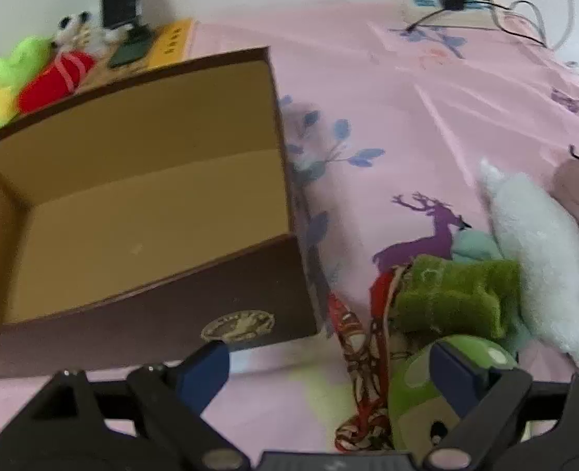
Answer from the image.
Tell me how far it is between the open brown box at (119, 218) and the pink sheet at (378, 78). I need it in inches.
12.9
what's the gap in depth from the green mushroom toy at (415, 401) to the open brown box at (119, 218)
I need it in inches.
6.7
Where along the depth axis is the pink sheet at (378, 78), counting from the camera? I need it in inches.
16.9
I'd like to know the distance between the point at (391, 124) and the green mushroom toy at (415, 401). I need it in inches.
11.3
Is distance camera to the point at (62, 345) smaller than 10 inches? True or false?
true
